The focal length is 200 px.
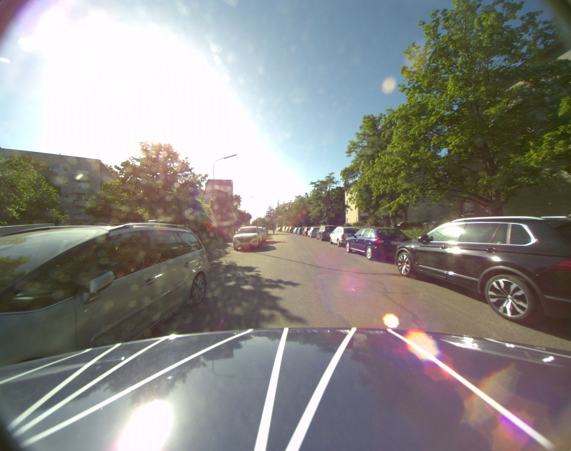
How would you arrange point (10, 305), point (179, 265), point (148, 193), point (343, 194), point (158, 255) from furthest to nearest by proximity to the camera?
point (343, 194) > point (148, 193) > point (179, 265) > point (158, 255) > point (10, 305)

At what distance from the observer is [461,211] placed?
832 inches

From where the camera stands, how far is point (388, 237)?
26.6 feet

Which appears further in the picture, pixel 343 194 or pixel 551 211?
pixel 343 194

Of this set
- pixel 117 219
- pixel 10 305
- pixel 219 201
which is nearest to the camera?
pixel 10 305

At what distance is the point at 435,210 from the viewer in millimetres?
52347

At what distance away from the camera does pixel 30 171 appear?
2243cm

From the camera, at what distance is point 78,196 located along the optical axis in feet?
140

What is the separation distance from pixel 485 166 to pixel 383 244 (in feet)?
47.0

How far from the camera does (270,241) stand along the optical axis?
22.5 metres

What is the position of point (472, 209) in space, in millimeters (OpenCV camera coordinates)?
(18557, -1785, 19970)

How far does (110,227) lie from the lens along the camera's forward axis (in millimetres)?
15821

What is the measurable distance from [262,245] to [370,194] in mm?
19027

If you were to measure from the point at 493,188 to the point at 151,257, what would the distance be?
1929cm

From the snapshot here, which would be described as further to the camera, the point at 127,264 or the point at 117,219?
the point at 117,219

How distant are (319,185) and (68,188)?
52.8m

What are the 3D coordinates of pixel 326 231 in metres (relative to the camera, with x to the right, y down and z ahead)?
(3.97, 0.38, 19.84)

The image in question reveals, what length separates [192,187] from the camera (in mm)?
13828

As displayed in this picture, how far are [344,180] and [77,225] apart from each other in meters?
57.4

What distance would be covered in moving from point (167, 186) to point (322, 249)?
10449mm

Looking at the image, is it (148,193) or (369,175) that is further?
(369,175)

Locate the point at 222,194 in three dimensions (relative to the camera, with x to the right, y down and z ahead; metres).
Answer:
(-9.32, -4.84, 29.15)

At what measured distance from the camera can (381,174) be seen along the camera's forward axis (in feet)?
44.1
